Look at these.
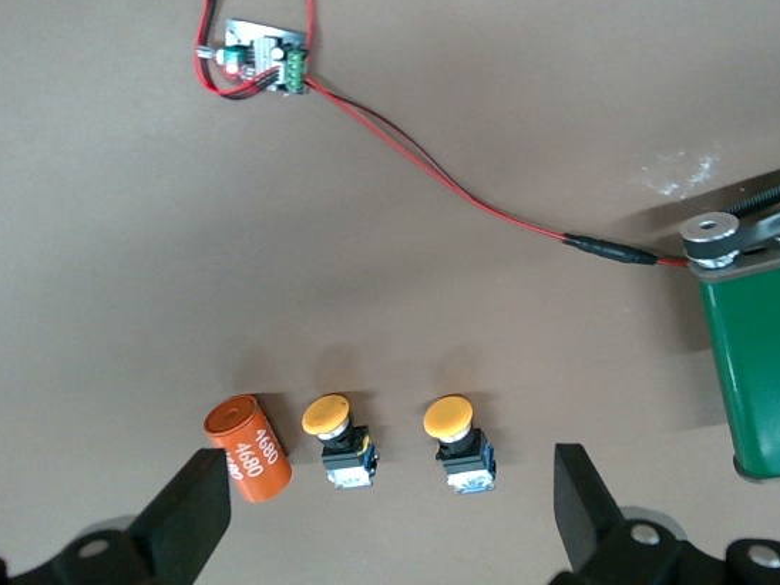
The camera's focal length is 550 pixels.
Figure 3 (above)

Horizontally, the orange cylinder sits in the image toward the left.
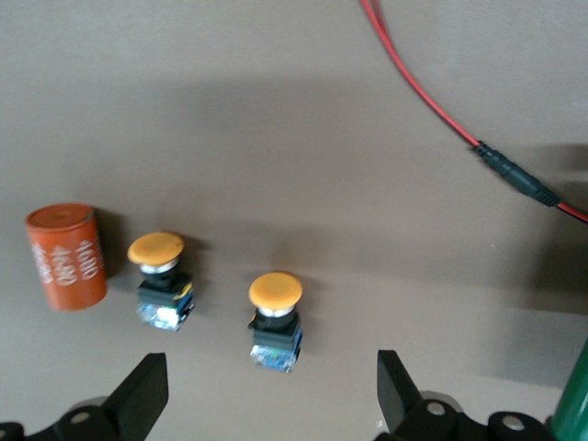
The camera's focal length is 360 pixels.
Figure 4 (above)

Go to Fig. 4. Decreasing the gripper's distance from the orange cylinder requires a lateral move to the left.
